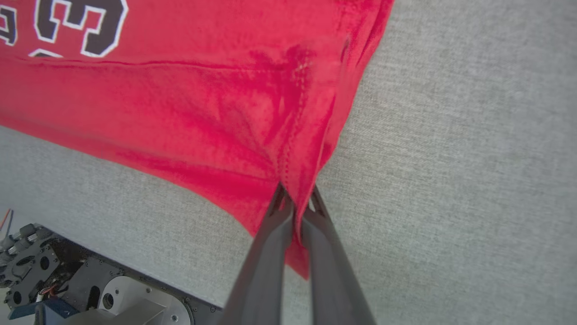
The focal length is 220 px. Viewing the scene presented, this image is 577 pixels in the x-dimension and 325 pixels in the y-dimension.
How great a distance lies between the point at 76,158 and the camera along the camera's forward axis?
0.499 ft

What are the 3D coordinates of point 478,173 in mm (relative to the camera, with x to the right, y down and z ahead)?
(95, 6, 107)

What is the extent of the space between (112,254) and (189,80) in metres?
0.135

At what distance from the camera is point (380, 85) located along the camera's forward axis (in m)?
0.114

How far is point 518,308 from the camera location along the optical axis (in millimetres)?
105

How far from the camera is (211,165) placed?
126 mm

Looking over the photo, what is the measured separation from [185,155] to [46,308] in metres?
0.379

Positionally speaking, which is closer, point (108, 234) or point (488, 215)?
point (488, 215)

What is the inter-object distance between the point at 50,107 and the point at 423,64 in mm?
235

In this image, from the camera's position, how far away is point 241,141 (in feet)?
0.398

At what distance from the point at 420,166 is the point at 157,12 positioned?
171mm

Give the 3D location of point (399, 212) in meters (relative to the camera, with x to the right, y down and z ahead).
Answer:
(0.058, 0.026, 0.114)

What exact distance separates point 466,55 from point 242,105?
116 millimetres

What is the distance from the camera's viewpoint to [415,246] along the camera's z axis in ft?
0.373

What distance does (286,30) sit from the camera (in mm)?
116

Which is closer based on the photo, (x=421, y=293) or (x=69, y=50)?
(x=421, y=293)

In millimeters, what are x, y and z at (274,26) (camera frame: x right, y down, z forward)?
(-7, -72, 117)

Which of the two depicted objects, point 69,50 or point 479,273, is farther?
point 69,50

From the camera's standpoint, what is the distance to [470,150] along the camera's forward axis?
107mm

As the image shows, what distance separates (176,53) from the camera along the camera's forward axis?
0.127m

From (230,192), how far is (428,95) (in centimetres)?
11.5
